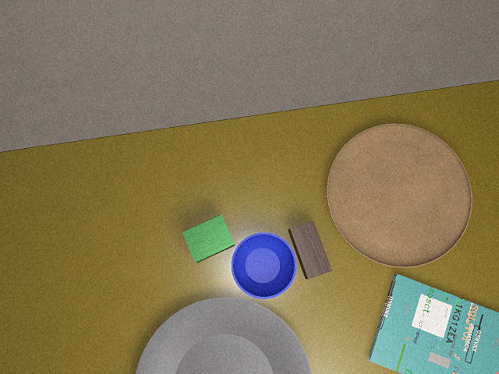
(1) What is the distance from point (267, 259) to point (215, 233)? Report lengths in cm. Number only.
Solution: 9.2
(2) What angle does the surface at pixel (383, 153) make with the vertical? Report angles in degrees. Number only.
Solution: 90
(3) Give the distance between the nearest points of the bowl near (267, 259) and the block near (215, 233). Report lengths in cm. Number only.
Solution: 0.4
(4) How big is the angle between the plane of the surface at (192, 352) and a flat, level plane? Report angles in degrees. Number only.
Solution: 1
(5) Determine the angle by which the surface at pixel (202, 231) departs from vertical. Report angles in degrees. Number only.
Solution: 90
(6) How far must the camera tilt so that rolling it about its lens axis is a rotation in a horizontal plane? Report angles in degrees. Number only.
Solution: 10
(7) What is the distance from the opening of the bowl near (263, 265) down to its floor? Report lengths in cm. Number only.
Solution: 3.4
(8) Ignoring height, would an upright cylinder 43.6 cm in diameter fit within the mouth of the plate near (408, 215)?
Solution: No
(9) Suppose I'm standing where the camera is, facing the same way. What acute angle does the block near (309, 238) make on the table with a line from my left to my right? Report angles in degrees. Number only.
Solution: 71
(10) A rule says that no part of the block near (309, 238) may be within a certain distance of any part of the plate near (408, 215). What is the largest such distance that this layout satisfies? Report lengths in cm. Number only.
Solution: 3.0
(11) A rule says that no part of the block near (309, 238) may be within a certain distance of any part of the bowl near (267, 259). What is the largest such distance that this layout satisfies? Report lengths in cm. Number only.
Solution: 0.7
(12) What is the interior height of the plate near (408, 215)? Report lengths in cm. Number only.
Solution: 1.3
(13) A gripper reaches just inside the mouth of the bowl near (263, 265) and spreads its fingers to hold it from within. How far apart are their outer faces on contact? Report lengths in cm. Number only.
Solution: 8.7
